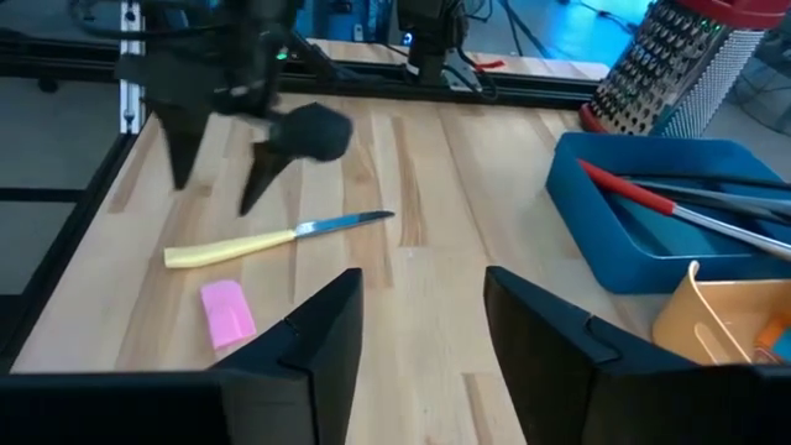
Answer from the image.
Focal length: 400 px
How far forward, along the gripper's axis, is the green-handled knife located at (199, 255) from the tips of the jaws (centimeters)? roughly 21.8 cm
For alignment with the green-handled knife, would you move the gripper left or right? left
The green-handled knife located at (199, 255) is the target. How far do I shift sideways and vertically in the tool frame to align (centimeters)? left: 17.9 cm, then down: 9.6 cm
